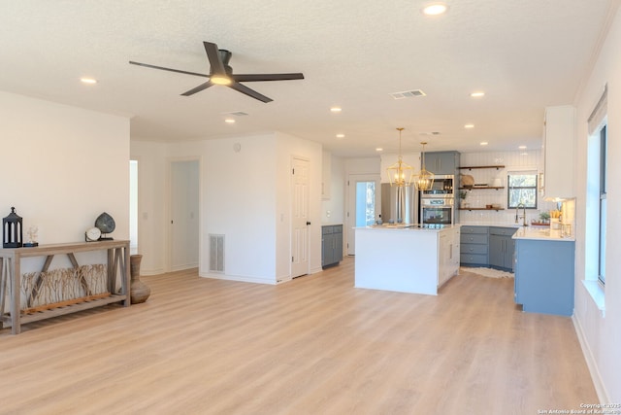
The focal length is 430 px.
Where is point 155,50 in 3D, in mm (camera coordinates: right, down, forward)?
(-1205, -1223, 3359)

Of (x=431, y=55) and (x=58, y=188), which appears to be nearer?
(x=431, y=55)

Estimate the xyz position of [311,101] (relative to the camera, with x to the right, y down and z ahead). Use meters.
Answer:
(0.02, -1.21, 4.93)

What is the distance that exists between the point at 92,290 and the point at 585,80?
569 centimetres

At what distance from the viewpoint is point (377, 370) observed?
10.8ft

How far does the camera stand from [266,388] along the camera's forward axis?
2959mm

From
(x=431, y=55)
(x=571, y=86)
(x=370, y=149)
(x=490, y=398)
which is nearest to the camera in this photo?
(x=490, y=398)

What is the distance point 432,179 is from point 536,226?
79.7 inches

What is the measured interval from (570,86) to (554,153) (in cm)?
102

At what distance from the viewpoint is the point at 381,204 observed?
9711 mm

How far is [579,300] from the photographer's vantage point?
429 centimetres

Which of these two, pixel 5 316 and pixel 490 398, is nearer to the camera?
pixel 490 398

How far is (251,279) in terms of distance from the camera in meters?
7.13

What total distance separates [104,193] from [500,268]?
7.14 m

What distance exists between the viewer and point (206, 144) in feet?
24.8

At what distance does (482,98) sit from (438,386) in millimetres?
3158

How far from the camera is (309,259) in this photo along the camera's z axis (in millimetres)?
7910

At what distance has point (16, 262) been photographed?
414 cm

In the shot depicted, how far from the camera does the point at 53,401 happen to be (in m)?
2.75

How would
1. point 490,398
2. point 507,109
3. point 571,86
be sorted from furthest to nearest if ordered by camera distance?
point 507,109, point 571,86, point 490,398

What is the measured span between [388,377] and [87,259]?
12.9 ft

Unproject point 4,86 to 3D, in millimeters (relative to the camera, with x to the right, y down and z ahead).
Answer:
(-3067, -1205, 4324)
